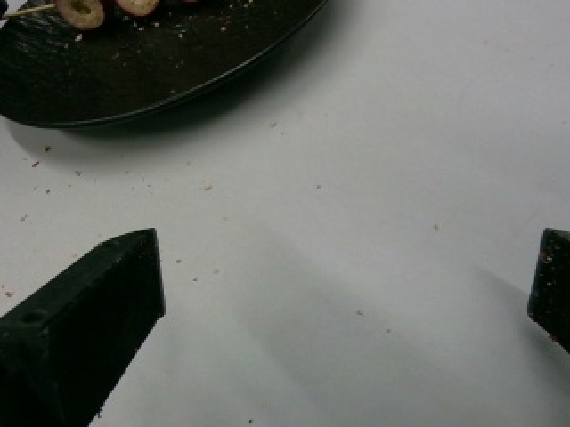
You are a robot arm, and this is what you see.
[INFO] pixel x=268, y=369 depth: 10.9 cm
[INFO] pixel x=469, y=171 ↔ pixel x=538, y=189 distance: 2.2 cm
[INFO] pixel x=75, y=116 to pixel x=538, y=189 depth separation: 5.2 cm
